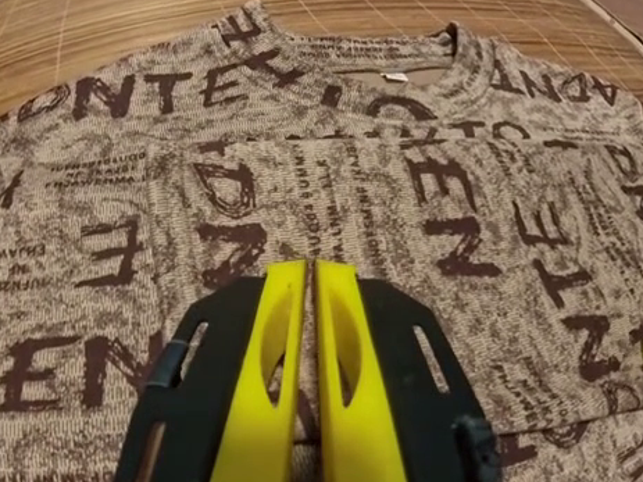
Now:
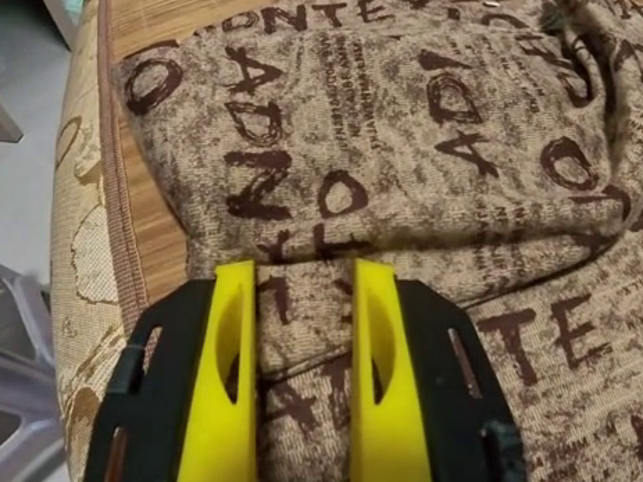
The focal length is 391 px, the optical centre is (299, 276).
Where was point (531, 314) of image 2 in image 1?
out of view
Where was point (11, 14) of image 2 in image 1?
out of view
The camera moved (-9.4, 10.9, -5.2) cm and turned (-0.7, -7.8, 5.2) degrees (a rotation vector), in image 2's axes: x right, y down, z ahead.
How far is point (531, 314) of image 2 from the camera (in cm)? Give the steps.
Same point in image 1: out of view, so can't triangulate
Depth ~ 17.6 cm
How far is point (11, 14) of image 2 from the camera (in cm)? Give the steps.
Same point in image 1: out of view, so can't triangulate
Depth ~ 206.5 cm
